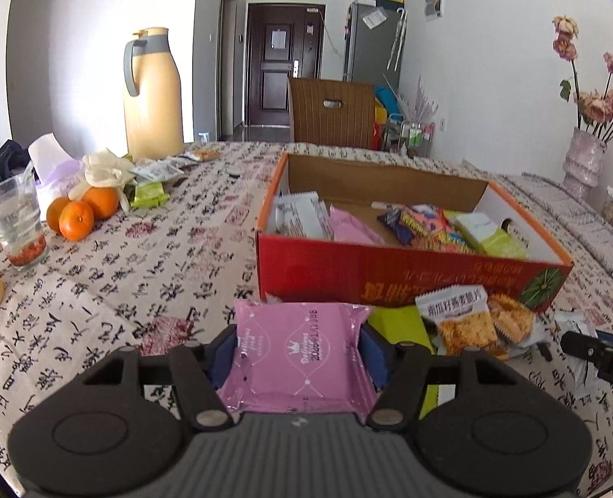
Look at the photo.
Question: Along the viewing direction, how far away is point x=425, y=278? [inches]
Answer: 9.2 inches

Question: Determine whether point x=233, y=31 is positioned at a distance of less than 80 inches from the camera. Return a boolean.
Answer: False

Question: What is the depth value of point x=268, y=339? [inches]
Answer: 5.1 inches

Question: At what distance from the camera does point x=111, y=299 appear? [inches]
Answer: 9.3 inches

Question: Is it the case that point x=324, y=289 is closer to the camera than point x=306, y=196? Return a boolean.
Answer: True

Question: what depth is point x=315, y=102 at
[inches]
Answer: 45.0 inches

